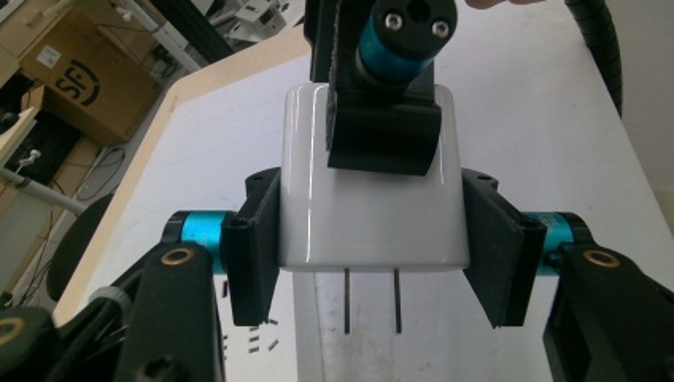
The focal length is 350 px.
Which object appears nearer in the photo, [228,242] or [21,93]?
[228,242]

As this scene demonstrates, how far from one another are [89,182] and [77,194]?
0.107 m

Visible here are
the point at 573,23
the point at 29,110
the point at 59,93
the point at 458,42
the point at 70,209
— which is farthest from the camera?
the point at 59,93

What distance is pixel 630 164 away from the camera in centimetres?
19.3

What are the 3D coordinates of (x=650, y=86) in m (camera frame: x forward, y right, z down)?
(0.892, 0.816, -0.271)

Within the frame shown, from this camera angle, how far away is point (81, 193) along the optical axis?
2216 mm

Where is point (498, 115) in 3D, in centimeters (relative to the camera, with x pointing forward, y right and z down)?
(25.1, 11.8, -5.5)

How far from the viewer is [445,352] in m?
0.187

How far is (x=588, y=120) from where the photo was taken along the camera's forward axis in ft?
0.714

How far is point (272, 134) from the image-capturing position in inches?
14.63

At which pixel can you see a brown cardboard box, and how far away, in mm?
[75,75], 2115 mm

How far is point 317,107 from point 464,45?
0.262 metres

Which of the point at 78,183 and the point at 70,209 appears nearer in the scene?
the point at 70,209

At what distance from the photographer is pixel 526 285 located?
75mm

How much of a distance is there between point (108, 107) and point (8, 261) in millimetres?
1206

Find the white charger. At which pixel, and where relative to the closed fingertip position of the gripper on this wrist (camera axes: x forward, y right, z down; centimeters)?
[369,191], offset (-1.7, -0.1, -0.2)

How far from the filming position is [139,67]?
248.3cm

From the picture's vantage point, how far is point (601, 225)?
0.605 ft

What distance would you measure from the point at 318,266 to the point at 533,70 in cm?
25.0
